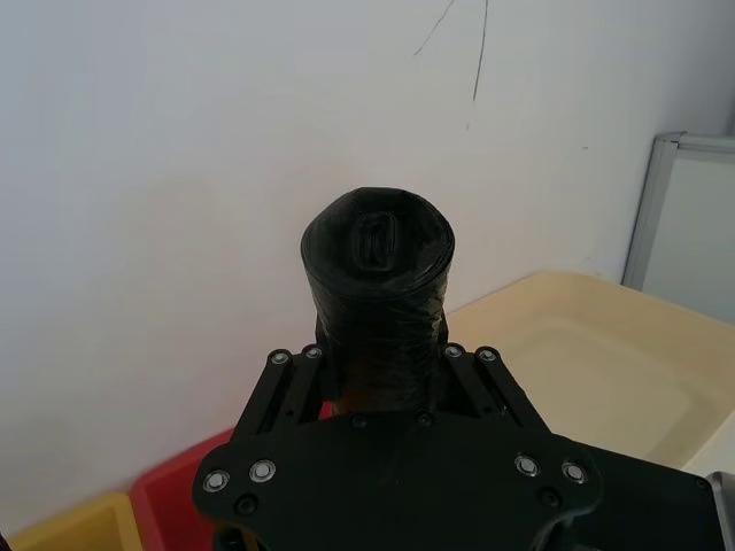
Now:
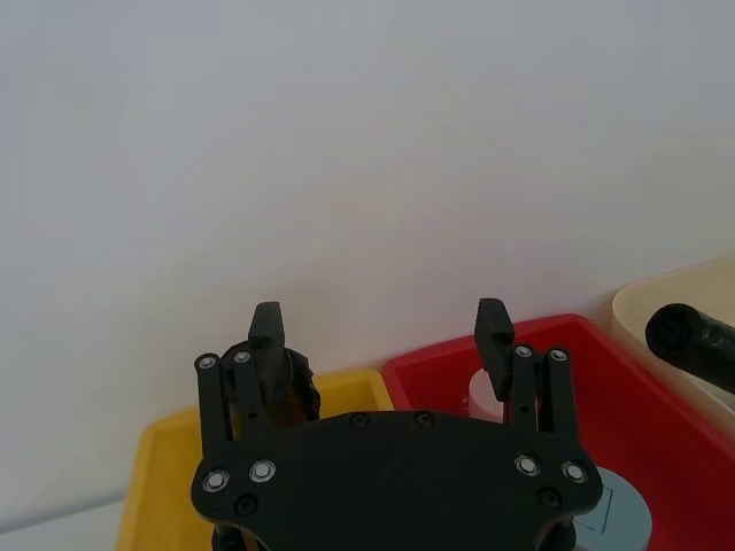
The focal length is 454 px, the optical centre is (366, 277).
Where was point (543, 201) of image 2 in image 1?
[280, 297]
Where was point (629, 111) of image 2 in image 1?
hidden
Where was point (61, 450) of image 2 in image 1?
out of view
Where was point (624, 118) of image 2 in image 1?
hidden
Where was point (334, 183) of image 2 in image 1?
[33, 311]
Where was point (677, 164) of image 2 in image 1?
hidden
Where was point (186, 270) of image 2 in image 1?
out of view
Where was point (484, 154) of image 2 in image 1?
[210, 263]
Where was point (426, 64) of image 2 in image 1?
[131, 188]
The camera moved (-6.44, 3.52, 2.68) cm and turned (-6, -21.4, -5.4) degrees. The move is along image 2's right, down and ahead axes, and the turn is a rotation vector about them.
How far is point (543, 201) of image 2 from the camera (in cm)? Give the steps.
Same point in image 1: (280, 297)
Lens distortion: small
With the camera's turn undone = (280, 297) rotated by (6, 21.4, 5.4) degrees = (452, 249)
Disparity in x = 452 - 543 = -91 px
Pixels from centre = 452 - 366 = 86 px
Depth = (focal length * move right - pixels from centre * move ahead) / disparity = (454 * (-6.44) - 86 * 2.68) / (-91) = (-2923.76 - 230.48) / (-91) = -3154.24 / (-91) = 34.7 cm
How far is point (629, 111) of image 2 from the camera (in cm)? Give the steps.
Same point in image 1: hidden, so can't triangulate
Estimated depth: about 33.3 cm
